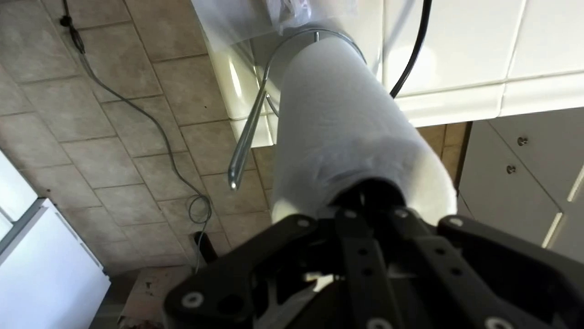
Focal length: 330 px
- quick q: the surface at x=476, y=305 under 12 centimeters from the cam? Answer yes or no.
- yes
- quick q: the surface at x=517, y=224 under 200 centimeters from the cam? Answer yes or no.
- yes
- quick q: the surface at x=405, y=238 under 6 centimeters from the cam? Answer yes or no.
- no
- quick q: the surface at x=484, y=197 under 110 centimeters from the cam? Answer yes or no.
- no
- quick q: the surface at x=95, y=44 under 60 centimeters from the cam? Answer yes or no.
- no
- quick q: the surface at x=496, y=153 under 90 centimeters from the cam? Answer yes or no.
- no
